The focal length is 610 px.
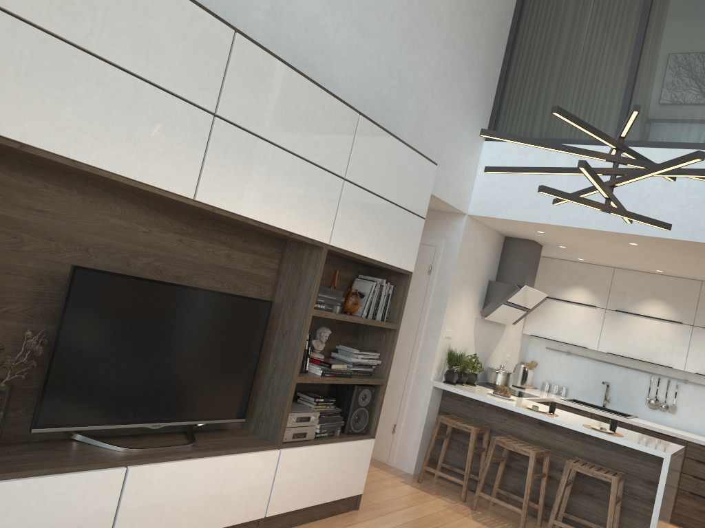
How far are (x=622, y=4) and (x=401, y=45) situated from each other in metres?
2.19

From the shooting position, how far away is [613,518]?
4328mm

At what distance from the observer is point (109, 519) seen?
102 inches

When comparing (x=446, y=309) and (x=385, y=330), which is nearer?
(x=385, y=330)

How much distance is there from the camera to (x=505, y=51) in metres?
5.68

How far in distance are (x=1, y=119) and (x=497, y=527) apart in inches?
164

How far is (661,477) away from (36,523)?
402cm

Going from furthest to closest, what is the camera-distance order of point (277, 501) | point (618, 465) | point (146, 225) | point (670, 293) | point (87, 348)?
point (670, 293)
point (618, 465)
point (277, 501)
point (146, 225)
point (87, 348)

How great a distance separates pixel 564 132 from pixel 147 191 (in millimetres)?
3905

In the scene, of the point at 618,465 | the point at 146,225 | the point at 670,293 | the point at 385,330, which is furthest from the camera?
the point at 670,293

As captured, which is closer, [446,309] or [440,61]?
[440,61]

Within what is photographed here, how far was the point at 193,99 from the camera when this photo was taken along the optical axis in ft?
8.50

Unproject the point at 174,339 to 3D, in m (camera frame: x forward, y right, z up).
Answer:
(2.96, -0.86, -0.37)

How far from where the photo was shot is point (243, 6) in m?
3.16

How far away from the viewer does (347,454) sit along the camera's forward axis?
3.98m

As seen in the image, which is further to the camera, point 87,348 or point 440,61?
point 440,61

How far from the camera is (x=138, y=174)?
8.00ft

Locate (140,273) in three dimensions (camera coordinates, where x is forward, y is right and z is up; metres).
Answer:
(2.90, -1.01, -0.04)

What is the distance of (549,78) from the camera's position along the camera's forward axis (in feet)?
17.8

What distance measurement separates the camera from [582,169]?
6.79ft

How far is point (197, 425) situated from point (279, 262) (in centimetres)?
103

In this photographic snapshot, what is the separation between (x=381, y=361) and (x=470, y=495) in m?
1.79

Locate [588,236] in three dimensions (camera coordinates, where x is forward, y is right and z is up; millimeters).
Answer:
(5299, 2053, 236)
